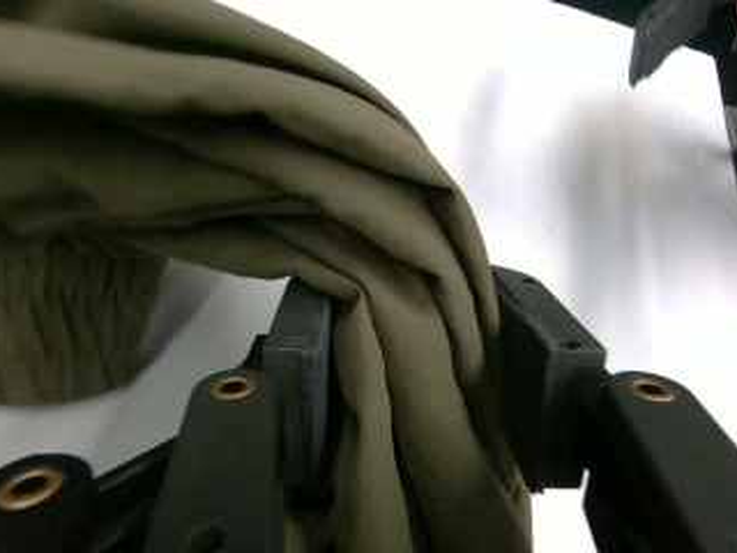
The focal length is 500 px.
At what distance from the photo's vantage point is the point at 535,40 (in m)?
0.332

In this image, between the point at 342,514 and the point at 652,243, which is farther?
the point at 652,243

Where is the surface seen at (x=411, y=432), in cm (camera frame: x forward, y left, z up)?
(8.5, -0.7, -2.7)

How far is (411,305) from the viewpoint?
3.44 inches

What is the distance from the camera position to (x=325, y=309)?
3.40 inches

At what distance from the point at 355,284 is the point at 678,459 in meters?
0.053

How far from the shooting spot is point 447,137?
27.6 cm

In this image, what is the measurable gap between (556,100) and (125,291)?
268mm

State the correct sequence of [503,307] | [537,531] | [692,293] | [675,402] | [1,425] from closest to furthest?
[675,402] → [503,307] → [1,425] → [537,531] → [692,293]

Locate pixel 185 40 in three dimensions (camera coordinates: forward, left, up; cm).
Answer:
(8.3, 3.0, 3.9)

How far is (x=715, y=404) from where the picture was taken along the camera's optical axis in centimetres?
23.1

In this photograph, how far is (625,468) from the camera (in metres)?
0.062

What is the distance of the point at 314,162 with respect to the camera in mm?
84

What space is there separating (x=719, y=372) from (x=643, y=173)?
119 mm

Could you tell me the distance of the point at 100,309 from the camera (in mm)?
168

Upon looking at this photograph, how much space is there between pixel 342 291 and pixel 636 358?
200mm

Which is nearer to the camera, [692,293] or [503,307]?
[503,307]

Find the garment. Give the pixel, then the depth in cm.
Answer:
(224,173), 9.0 cm
